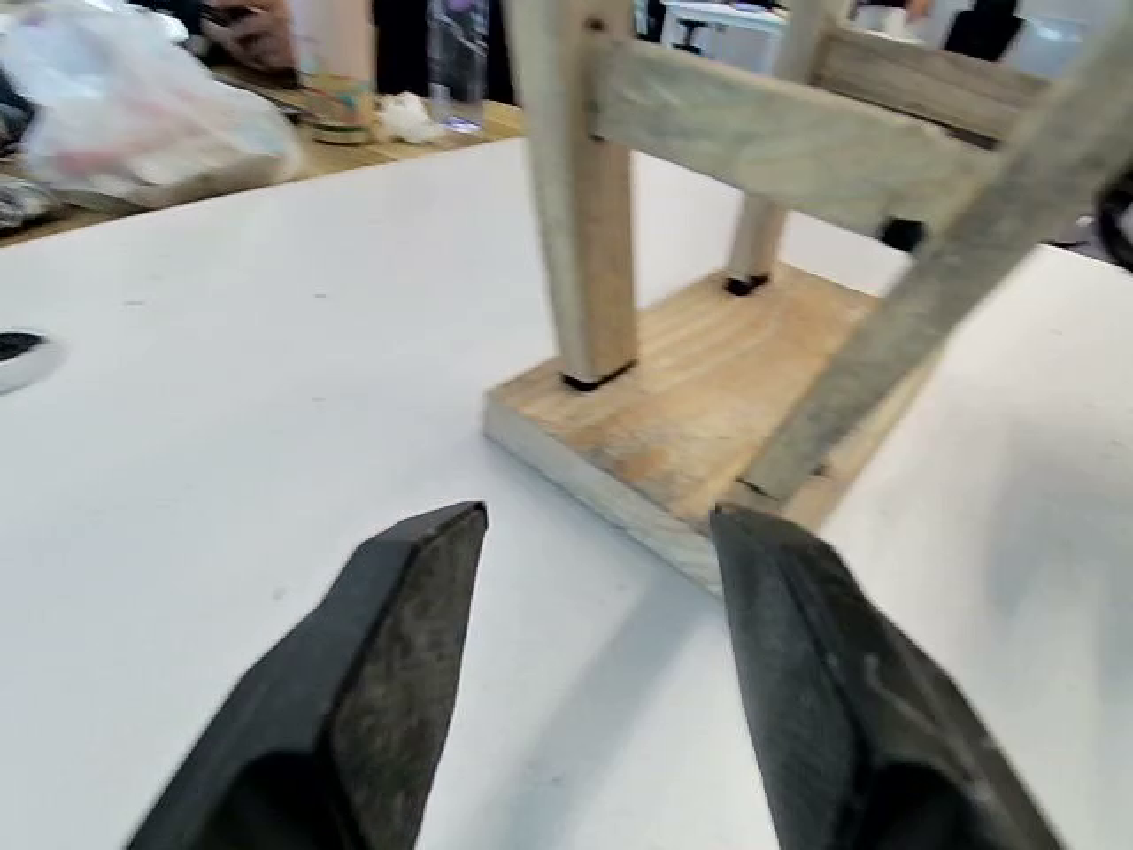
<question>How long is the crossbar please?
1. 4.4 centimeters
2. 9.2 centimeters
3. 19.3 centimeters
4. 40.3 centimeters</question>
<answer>2</answer>
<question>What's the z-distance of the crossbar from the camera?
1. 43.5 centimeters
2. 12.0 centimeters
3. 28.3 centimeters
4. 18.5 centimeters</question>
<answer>2</answer>
